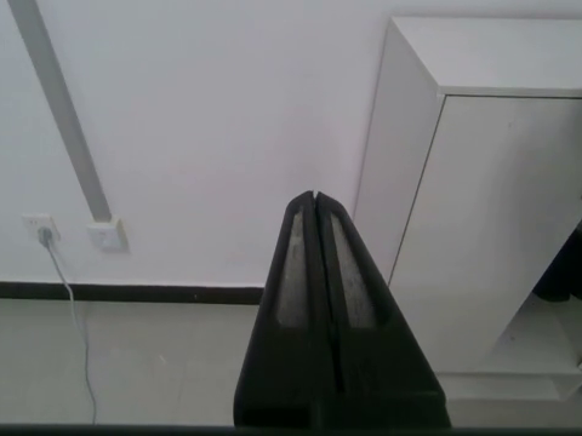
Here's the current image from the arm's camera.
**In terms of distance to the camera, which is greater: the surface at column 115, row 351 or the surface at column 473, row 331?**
surface at column 115, row 351

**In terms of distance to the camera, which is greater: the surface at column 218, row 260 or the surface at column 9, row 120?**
surface at column 218, row 260

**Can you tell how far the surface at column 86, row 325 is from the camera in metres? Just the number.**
1.007

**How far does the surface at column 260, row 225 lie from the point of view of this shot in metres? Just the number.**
0.884

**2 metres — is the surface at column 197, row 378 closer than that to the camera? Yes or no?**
yes

